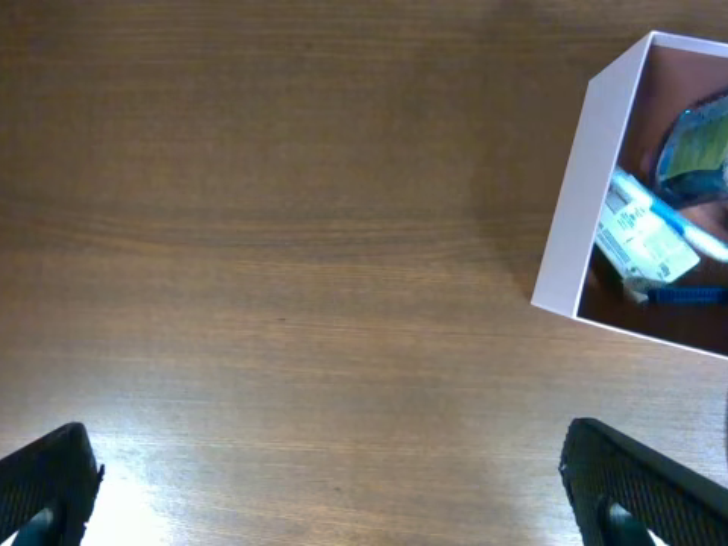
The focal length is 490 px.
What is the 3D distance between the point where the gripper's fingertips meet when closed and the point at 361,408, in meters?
0.349

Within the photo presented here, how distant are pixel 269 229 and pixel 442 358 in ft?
0.617

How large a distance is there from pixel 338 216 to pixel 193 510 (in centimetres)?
30.2

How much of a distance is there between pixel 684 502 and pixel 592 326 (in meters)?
0.385

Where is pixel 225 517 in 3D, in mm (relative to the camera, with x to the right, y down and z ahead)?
(-128, 225, 443)

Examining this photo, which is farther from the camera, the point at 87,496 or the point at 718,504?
the point at 87,496

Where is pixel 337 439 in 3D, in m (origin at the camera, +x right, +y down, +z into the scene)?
(-0.024, 0.147, 0.436)

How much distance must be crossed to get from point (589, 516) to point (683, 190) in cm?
36.2

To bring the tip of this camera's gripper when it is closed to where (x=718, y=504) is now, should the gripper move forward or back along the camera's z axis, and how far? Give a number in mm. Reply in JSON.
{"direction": "back", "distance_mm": 31}

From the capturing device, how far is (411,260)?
427 millimetres

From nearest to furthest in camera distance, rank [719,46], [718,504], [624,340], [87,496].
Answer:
1. [718,504]
2. [87,496]
3. [719,46]
4. [624,340]

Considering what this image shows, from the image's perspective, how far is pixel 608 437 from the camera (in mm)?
85

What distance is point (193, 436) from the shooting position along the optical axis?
442mm

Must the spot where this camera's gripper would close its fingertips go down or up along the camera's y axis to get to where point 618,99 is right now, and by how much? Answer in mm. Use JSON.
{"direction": "up", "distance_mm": 152}

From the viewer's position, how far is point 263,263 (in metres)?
0.433

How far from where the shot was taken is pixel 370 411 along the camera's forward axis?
1.422 ft

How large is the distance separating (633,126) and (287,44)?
29.9 cm

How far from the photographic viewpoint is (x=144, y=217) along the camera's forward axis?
1.435ft

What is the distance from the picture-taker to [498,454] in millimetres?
429

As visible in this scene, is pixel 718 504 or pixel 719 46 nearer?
pixel 718 504

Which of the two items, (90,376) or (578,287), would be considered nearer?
(578,287)

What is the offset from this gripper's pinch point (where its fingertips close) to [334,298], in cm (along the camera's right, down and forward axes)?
(-2.0, -1.2, 33.7)

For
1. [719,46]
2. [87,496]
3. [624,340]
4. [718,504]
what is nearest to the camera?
[718,504]

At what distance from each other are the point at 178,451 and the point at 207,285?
0.511 ft

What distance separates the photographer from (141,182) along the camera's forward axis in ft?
1.433

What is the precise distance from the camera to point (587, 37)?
0.414 metres

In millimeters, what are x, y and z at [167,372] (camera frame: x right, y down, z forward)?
(-180, 91, 441)
